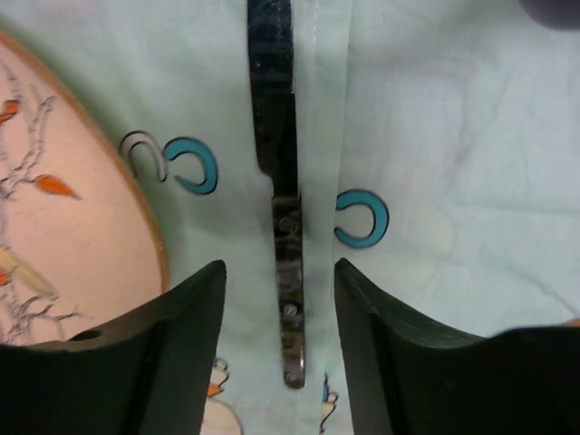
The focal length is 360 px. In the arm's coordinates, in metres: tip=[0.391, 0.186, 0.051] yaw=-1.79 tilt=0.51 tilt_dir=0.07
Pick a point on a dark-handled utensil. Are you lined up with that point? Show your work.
Dark-handled utensil: pixel (270, 45)
Where the gripper would land: (284, 252)
Error right in the picture ≈ -0.002 m
Error up in the picture ≈ 0.084 m
Picture right, in the arm's axes = (cos(yaw), sin(yaw)) = (cos(-1.79), sin(-1.79)) = (-0.217, -0.976)
Picture up, in the arm's axes = (-sin(yaw), cos(yaw)) = (0.976, -0.217)
Move = error right * picture right + error up * picture up = -0.002 * (-0.217, -0.976) + 0.084 * (0.976, -0.217) = (0.082, -0.016) m
Goal = tip + move = (0.391, 0.186) + (0.082, -0.016) = (0.473, 0.170) m
Length of the move = sqrt(0.082^2 + (-0.016)^2) = 0.084 m
Lined up (within 0.02 m)? 0.084 >= 0.02, so no
